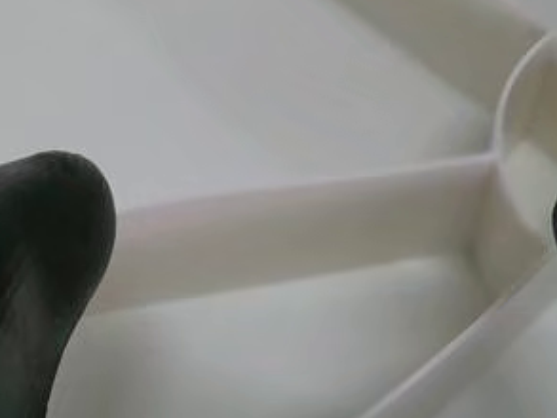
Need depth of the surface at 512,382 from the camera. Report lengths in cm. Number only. 12.7
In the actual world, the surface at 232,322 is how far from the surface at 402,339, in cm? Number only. 3.0
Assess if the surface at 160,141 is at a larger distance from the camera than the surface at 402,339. yep
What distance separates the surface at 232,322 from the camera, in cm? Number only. 14.2
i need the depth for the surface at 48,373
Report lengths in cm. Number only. 8.5
